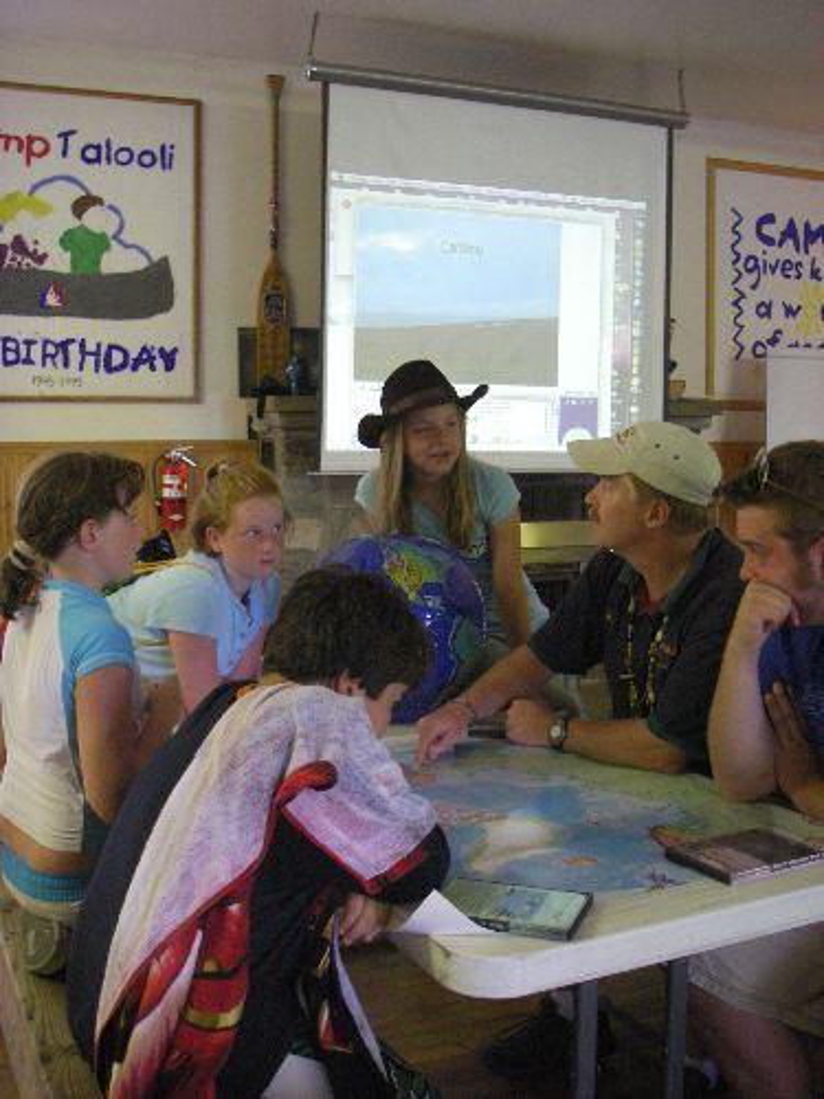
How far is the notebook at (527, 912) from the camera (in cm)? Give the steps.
Endpoints: (443, 894), (588, 912)
Physical size ≈ 14.4 cm
Size in the image = √((588 - 443)² + (912 - 894)²) = 146 px
Focal length ≈ 1120 px
Depth = focal length × physical size / size in the image = 1120 × 14.4 / 146 = 110.5 cm
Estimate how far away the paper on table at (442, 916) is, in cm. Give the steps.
Endpoints: (393, 931), (489, 929)
Physical size ≈ 9.2 cm
Size in the image = √((489 - 393)² + (931 - 929)²) = 96 px
Depth = focal length × physical size / size in the image = 1120 × 9.2 / 96 = 107.3 cm
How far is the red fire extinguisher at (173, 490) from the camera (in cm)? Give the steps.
Endpoints: (179, 446), (164, 530)
Physical size ≈ 33.5 cm
Size in the image = √((179 - 164)² + (530 - 446)²) = 85 px
Depth = focal length × physical size / size in the image = 1120 × 33.5 / 85 = 441.4 cm
